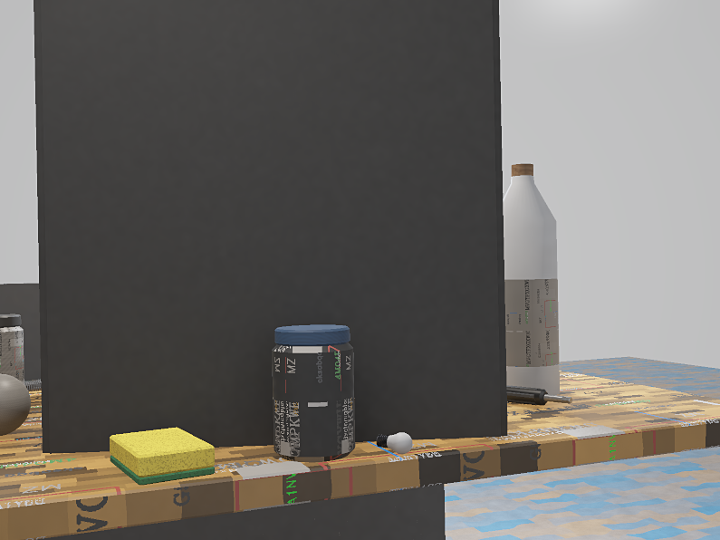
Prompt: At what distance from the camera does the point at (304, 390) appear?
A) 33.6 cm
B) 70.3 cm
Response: B)

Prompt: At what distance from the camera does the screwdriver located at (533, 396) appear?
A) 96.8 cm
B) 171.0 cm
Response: A)

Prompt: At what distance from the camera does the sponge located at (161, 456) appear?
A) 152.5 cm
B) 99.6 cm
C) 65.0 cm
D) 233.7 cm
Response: C)

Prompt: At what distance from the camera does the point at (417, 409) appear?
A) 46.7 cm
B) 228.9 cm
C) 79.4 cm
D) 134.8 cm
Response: C)

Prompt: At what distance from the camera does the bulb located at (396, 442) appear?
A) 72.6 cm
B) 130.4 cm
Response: A)

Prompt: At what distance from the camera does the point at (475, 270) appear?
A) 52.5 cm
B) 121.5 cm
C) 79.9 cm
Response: C)

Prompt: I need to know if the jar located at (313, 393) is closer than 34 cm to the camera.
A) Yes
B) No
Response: B)

